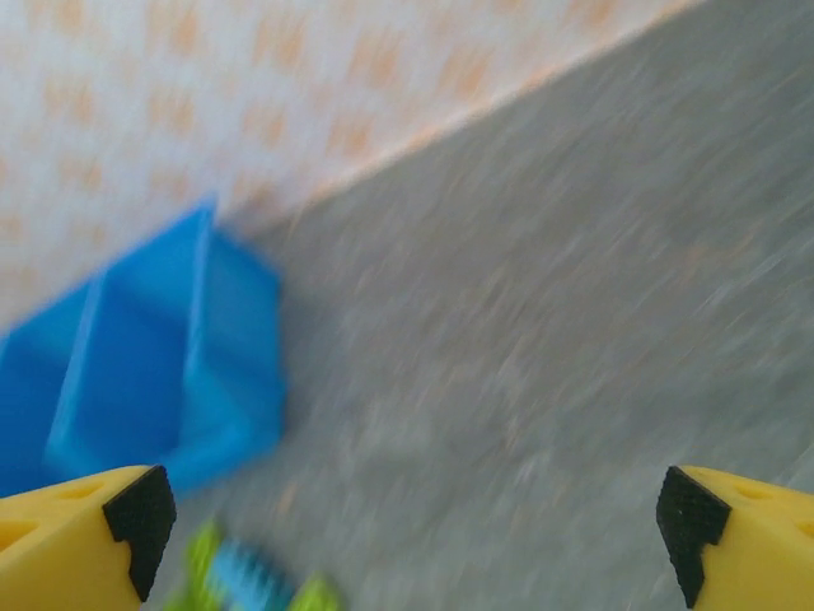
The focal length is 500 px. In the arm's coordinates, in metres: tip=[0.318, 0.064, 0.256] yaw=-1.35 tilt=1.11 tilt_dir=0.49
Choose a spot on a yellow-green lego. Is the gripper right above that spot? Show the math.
Yellow-green lego: at (314, 588)
Going straight down, the gripper lands at: (623, 583)
Error right in the picture ≈ -0.203 m
Error up in the picture ≈ 0.003 m
Picture right, in the arm's axes = (cos(yaw), sin(yaw)) = (cos(-1.35), sin(-1.35)) = (0.219, -0.976)
Picture up, in the arm's axes = (-sin(yaw), cos(yaw)) = (0.976, 0.219)
Move = error right · picture right + error up · picture up = -0.203 · (0.219, -0.976) + 0.003 · (0.976, 0.219) = (-0.042, 0.199) m
Target = tip + move = (0.318, 0.064) + (-0.042, 0.199) = (0.276, 0.263) m
Distance to move = √((-0.042)² + 0.199²) = 0.203 m
Lined up (within 0.02 m)? 0.203 ≥ 0.02, so no
